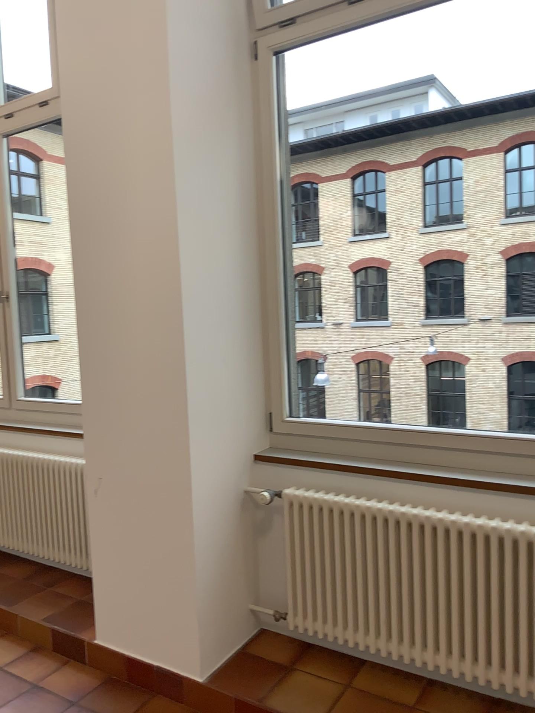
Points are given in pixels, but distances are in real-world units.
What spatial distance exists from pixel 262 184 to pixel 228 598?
1.78 m

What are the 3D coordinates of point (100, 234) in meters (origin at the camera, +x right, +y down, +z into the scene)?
(-0.70, -0.48, 2.48)

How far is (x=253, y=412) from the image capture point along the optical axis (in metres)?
2.66

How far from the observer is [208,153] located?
236 cm

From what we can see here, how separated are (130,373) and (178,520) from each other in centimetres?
63

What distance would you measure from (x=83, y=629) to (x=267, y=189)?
220 cm

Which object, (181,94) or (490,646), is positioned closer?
(490,646)

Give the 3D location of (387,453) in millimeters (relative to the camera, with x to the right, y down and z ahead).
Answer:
(496, 432, 2426)

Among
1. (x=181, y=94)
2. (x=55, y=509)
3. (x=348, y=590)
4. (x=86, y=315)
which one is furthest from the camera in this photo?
(x=55, y=509)

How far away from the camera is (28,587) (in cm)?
321

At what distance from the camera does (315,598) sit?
8.11 ft

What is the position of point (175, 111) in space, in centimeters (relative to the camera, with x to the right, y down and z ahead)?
(-34, -89, 221)

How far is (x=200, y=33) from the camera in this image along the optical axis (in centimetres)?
230

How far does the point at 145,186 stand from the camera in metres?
2.32

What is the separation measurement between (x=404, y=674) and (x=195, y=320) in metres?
1.61

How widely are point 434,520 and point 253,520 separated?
83 cm

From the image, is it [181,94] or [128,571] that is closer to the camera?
[181,94]

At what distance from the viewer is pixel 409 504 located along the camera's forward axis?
2.25 metres

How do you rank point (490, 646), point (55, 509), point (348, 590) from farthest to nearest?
point (55, 509) → point (348, 590) → point (490, 646)

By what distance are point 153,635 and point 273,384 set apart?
1.18 meters

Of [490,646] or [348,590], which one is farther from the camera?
[348,590]

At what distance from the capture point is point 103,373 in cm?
253

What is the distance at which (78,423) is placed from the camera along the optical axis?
3570 millimetres
